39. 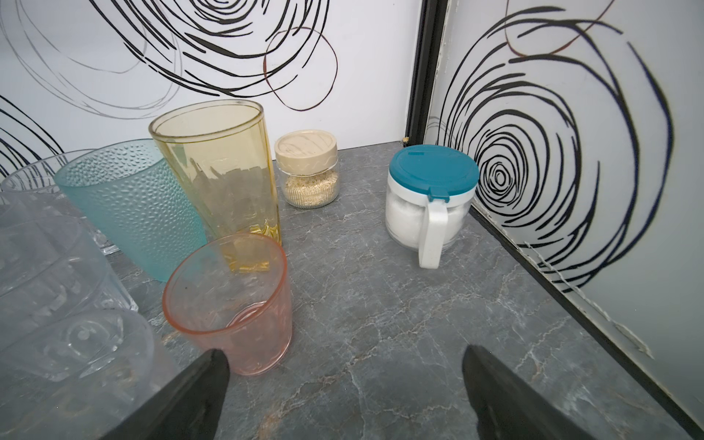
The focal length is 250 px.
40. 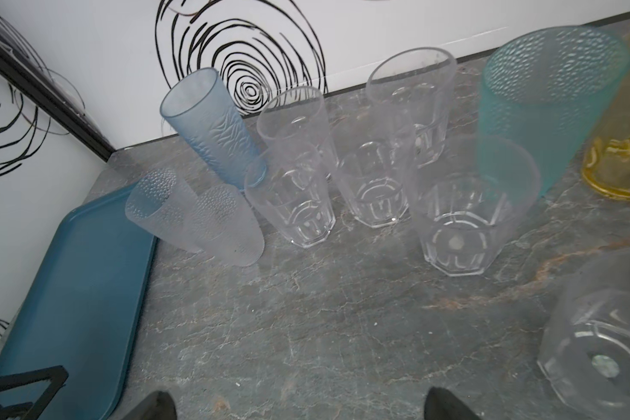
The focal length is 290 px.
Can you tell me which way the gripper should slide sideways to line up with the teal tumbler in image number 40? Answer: right
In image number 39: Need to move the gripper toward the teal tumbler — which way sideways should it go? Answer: left
